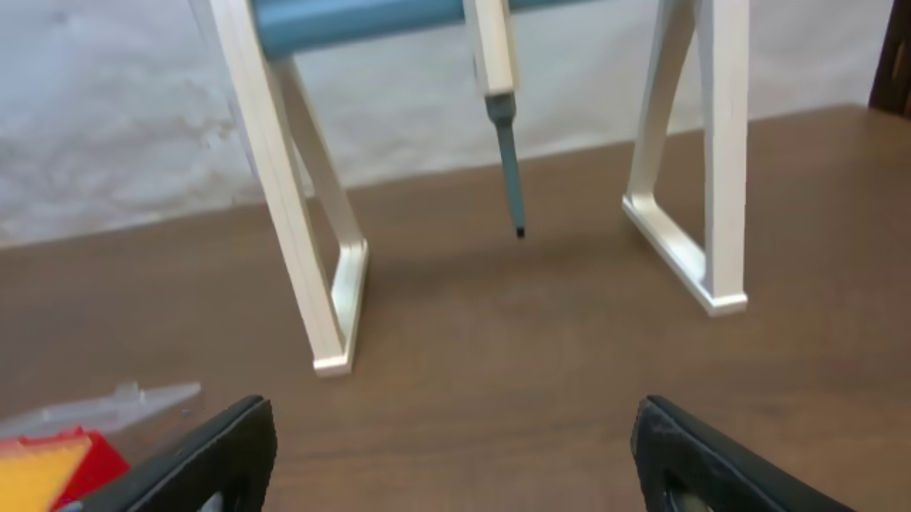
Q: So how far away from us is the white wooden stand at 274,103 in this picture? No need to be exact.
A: 276 mm
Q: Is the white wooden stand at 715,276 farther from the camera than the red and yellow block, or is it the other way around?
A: the white wooden stand
